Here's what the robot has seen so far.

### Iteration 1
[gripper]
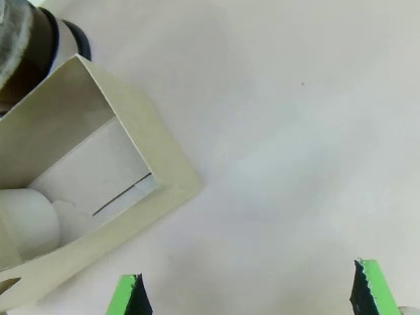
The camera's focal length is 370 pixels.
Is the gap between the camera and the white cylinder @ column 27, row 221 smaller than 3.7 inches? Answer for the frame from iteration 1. nope
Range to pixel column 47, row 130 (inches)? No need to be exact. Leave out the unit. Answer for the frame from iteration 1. 9

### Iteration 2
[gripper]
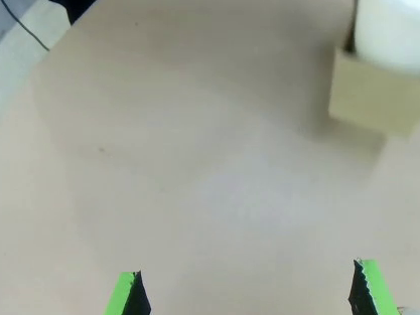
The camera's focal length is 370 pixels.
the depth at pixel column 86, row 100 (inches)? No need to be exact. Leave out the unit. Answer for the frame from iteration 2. 18
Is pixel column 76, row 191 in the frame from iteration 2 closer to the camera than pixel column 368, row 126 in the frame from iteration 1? nope
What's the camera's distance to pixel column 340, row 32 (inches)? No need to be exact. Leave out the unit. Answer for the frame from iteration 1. 9
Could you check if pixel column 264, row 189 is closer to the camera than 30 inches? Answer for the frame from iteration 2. yep
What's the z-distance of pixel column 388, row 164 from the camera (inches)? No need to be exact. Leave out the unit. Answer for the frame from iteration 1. 9
